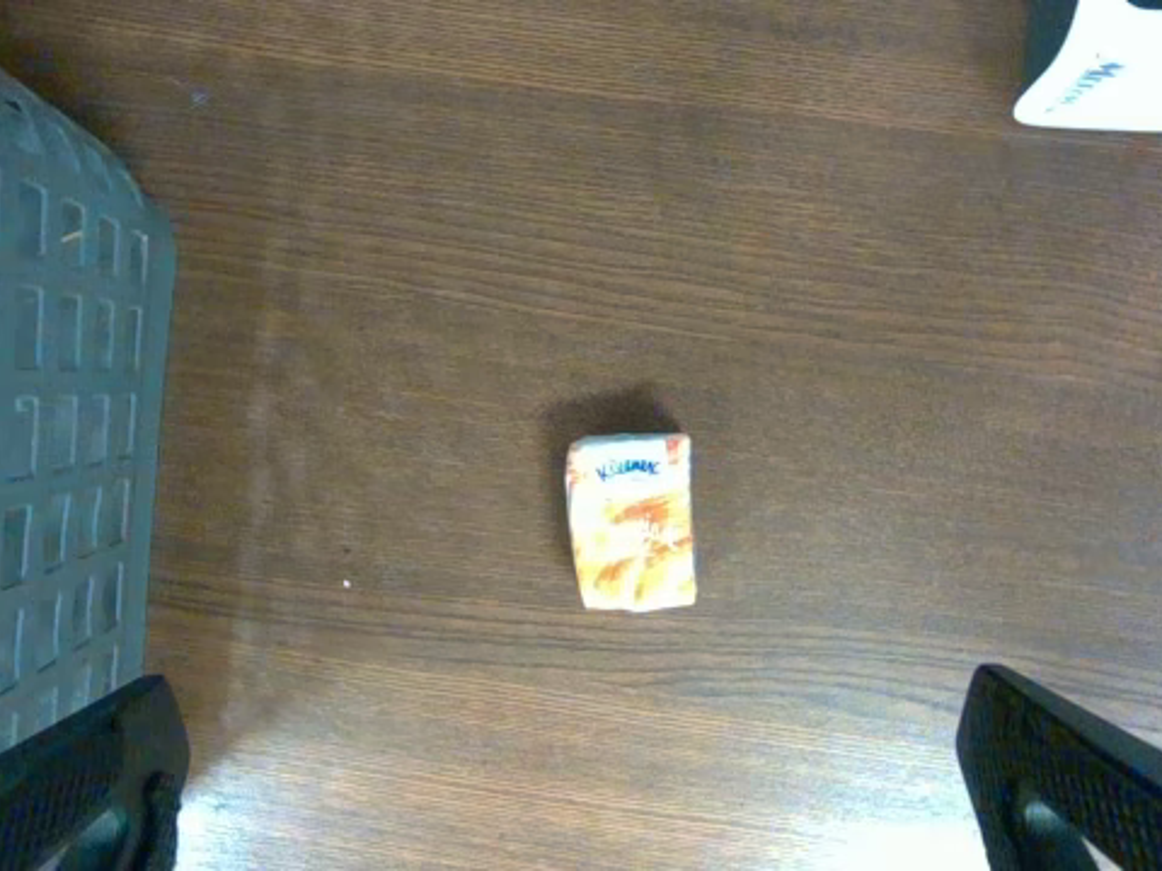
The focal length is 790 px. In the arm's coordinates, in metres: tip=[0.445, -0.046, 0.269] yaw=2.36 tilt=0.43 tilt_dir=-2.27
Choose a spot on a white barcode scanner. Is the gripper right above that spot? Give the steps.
White barcode scanner: pixel (1143, 64)
Where the gripper would land: (597, 500)
Gap right in the image ≈ 0.211 m
Gap up in the image ≈ 0.177 m
Image right, in the arm's axes = (cos(yaw), sin(yaw)) = (cos(2.36), sin(2.36)) = (-0.710, 0.704)
Image up, in the arm's axes = (-sin(yaw), cos(yaw)) = (-0.704, -0.710)
Move = gap right × image right + gap up × image up = 0.211 × (-0.710, 0.704) + 0.177 × (-0.704, -0.710) = (-0.274, 0.023) m
Goal = tip + move = (0.445, -0.046) + (-0.274, 0.023) = (0.171, -0.023) m
Length of the move = √((-0.274)² + 0.023²) = 0.275 m
Lined up (within 0.02 m)? 0.275 ≥ 0.02, so no
